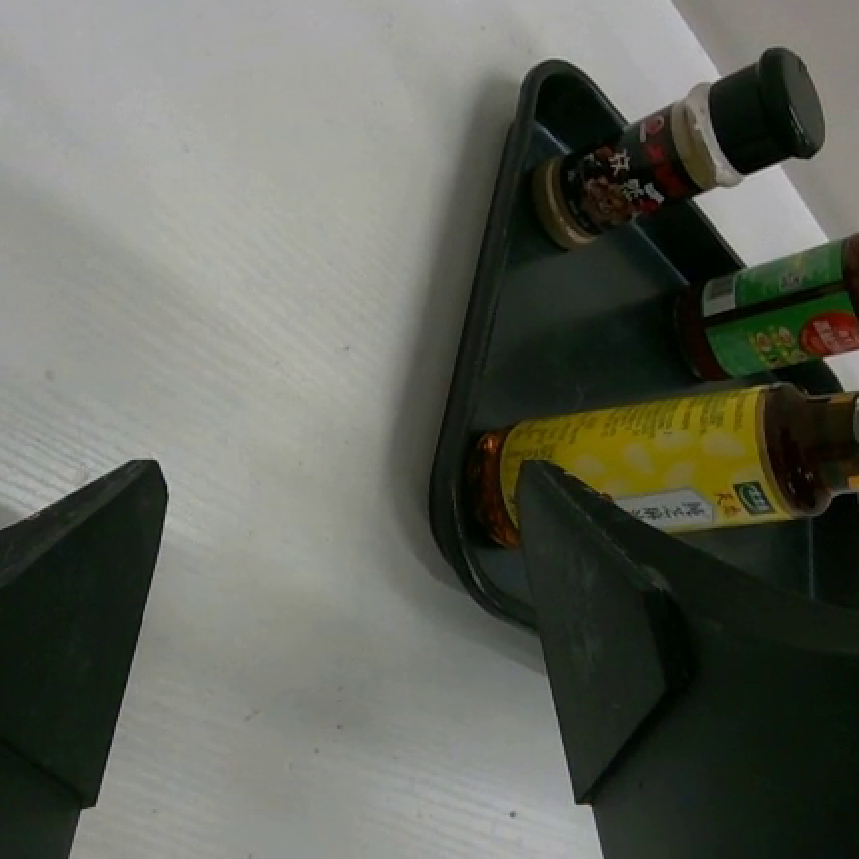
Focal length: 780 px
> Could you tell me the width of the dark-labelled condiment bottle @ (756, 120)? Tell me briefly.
Looks like 34 millimetres.
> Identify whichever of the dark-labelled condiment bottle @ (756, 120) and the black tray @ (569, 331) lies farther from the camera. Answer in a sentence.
The black tray is further.
